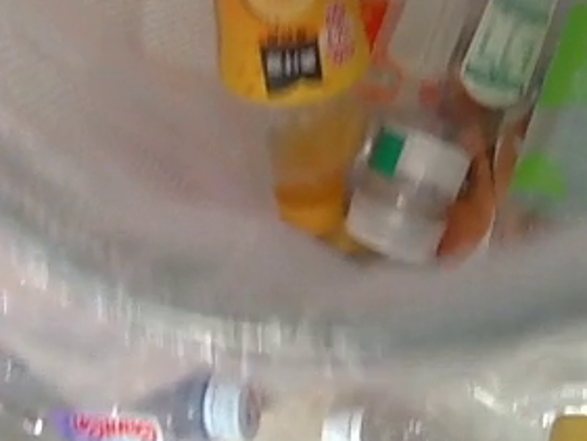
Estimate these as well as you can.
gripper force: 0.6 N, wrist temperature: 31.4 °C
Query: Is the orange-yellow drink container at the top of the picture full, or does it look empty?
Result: looks full
Query: Depth reading at the point at 92,44?
Result: Along the camera's viewing axis, the point at 92,44 is 274 mm out.
Query: Measure how far the spot at 145,423 and the point at 197,408 are from each other.
Result: distance from the spot at 145,423 to the point at 197,408 is roughly 26 mm
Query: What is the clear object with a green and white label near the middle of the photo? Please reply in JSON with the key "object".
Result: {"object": "plastic bottle"}
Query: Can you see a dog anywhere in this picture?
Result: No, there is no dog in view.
Query: Which is nearer in depth, the point at 554,84 or the spot at 145,423?
Result: Of the two, the point at 554,84 and the spot at 145,423, the one nearest the camera is the point at 554,84.
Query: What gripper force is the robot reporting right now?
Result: The gripper force is 0.6 N.
Query: Give me the depth of the point at 412,325.
Result: In this image, the depth of the point at 412,325 is roughly 130 mm.
